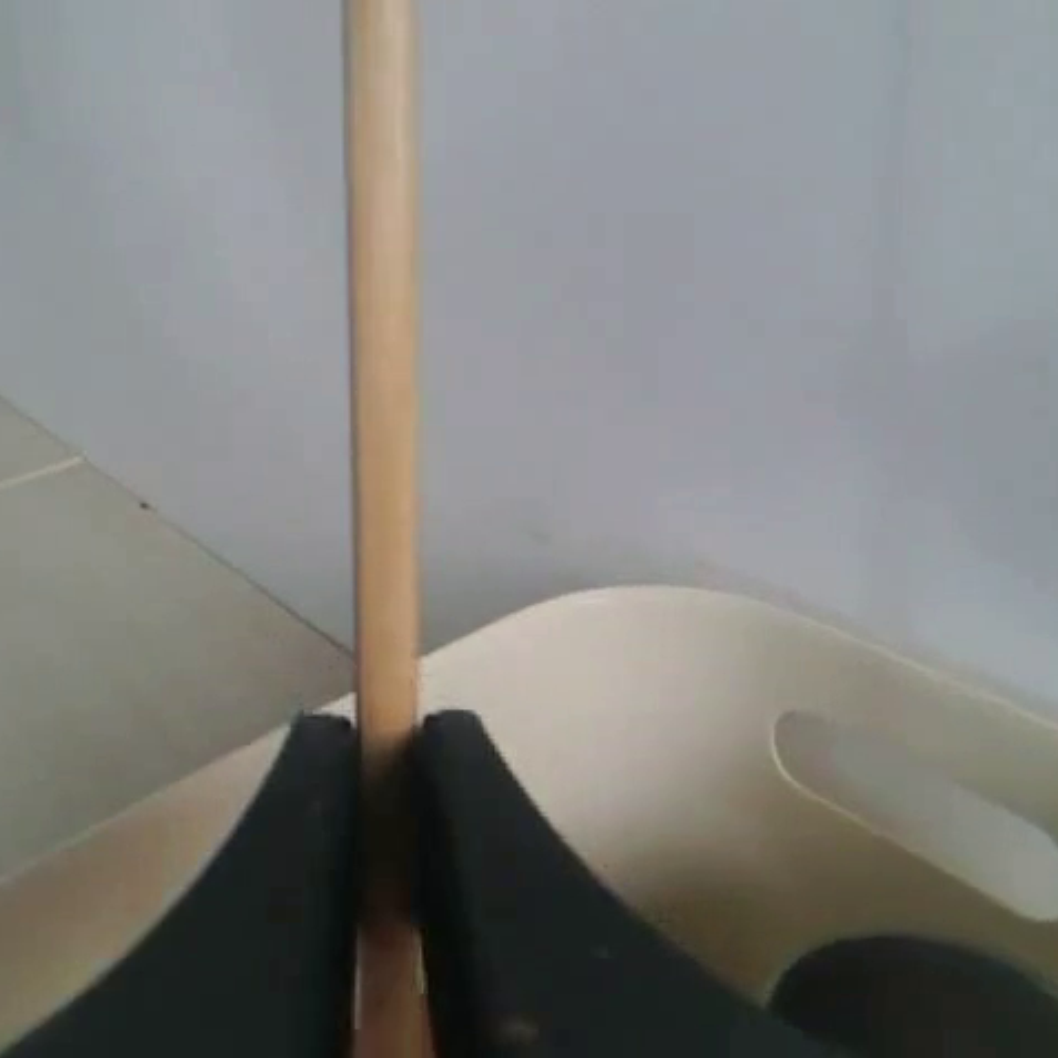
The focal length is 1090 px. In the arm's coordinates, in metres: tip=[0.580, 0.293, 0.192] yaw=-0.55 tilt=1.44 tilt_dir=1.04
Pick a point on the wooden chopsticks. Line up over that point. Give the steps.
Wooden chopsticks: pixel (382, 333)
Going straight down, the gripper lands at: (384, 794)
Gap right in the picture ≈ 0.007 m
Gap up in the picture ≈ 0.006 m
Picture right, in the arm's axes = (cos(yaw), sin(yaw)) = (cos(-0.55), sin(-0.55)) = (0.853, -0.523)
Picture up, in the arm's axes = (-sin(yaw), cos(yaw)) = (0.523, 0.853)
Move = gap right · picture right + gap up · picture up = 0.007 · (0.853, -0.523) + 0.006 · (0.523, 0.853) = (0.009, 0.001) m
New position = tip + move = (0.580, 0.293) + (0.009, 0.001) = (0.589, 0.294) m
Length of the move = √(0.009² + 0.001²) = 0.009 m
Lined up before moving (within 0.02 m)? 0.009 < 0.02, so yes
